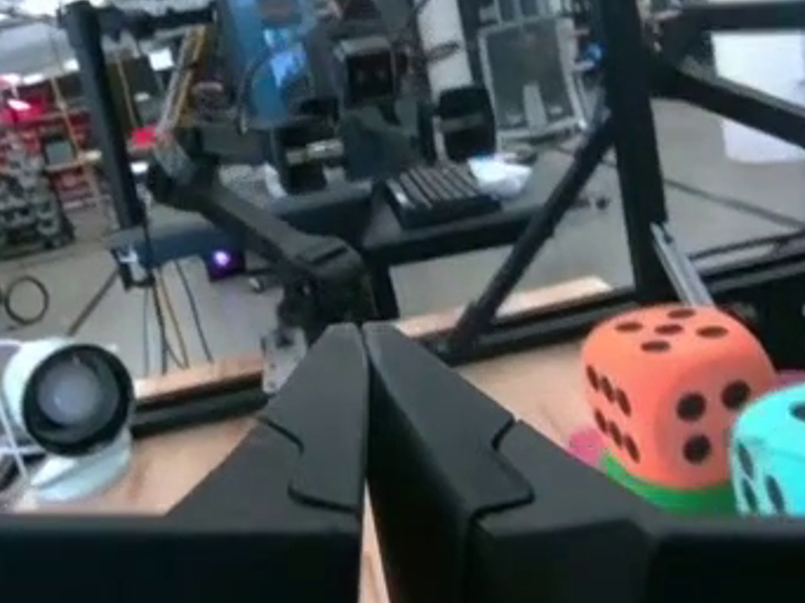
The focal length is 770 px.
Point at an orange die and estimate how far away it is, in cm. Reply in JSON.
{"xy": [676, 361], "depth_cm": 41.2}
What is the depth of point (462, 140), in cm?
65.7
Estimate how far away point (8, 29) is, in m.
5.10
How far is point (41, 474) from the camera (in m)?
0.76
